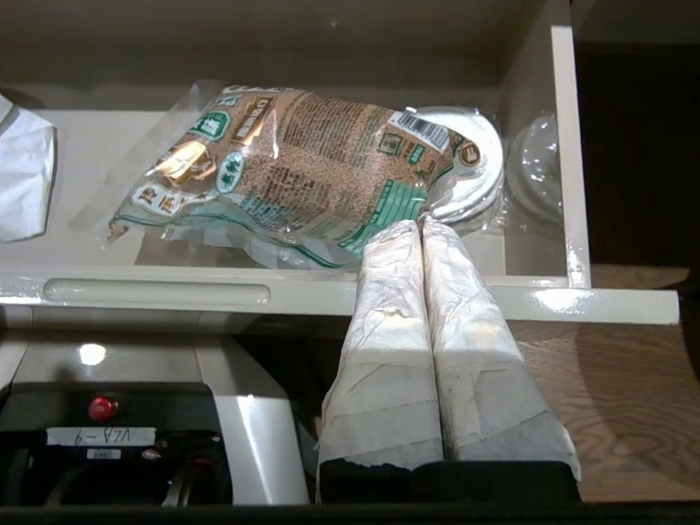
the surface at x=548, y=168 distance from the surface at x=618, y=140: 71.6 cm.
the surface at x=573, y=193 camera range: 26.6 cm.
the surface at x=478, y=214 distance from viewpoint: 33.4 cm.
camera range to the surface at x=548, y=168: 28.3 cm.
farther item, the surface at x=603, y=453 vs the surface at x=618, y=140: The surface at x=618, y=140.
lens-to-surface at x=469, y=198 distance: 31.3 cm.
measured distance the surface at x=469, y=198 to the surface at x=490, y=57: 16.3 cm.
